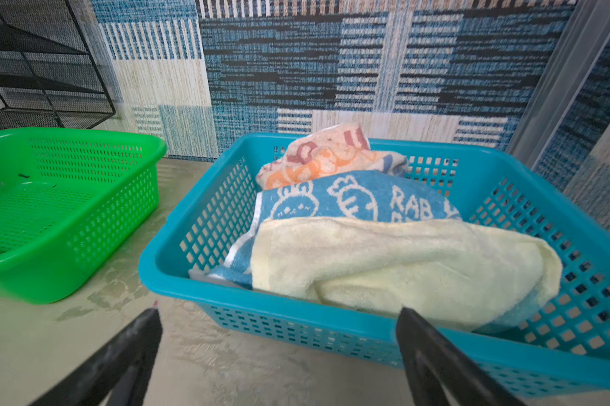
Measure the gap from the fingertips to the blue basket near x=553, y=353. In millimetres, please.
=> 147 millimetres.
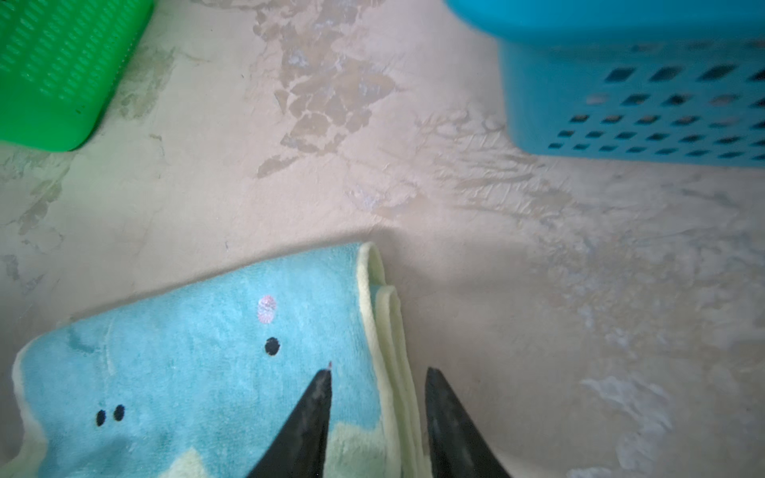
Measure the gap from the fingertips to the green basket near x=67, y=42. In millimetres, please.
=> 360 millimetres.
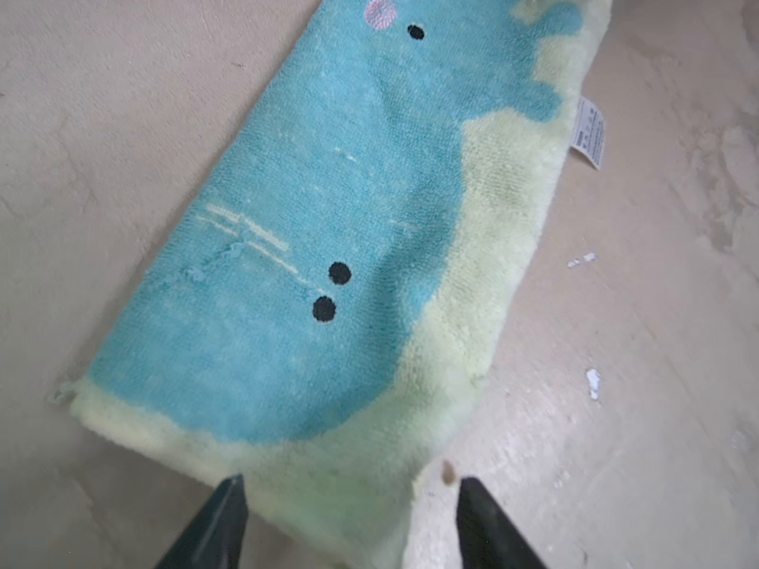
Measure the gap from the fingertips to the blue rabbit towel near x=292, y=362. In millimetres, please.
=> 50 millimetres.
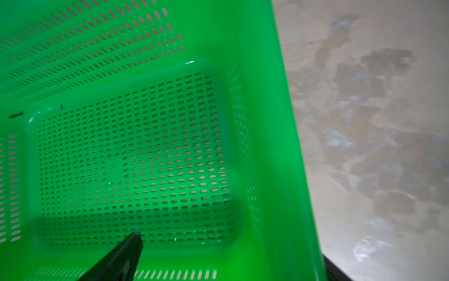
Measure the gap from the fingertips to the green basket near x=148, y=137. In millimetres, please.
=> 128 millimetres.
